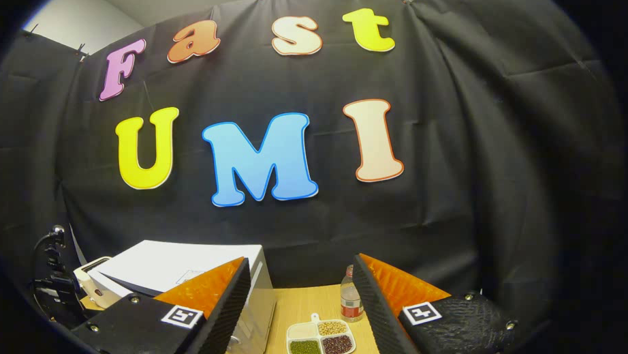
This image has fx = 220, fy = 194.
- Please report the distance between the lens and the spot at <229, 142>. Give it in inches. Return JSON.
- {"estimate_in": 25.7}
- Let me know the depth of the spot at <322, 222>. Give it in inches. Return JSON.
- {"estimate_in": 27.3}
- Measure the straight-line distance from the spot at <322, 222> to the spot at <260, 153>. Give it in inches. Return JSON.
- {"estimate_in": 12.5}
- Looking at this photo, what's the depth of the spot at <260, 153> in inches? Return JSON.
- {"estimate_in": 26.3}
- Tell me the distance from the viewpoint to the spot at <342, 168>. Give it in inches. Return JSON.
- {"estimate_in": 27.3}
